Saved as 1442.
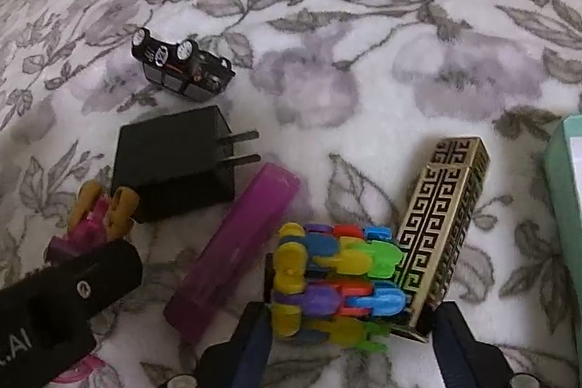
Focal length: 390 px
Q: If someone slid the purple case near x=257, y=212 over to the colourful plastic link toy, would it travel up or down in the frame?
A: down
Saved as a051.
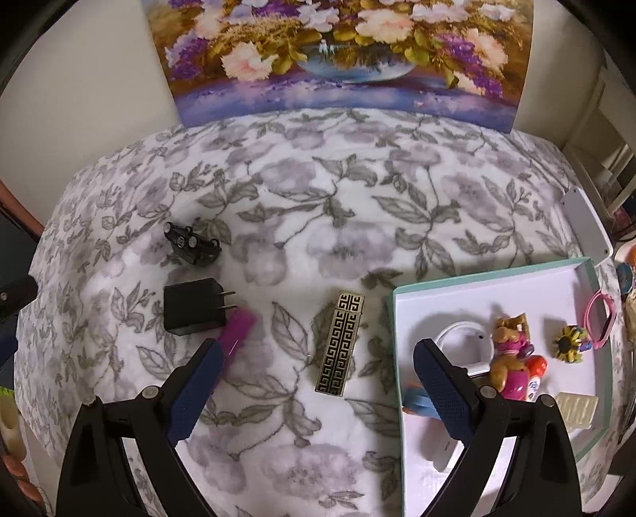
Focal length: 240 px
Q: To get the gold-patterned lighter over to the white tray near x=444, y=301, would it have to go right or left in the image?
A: right
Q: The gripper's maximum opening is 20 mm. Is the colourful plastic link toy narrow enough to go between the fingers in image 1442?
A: no
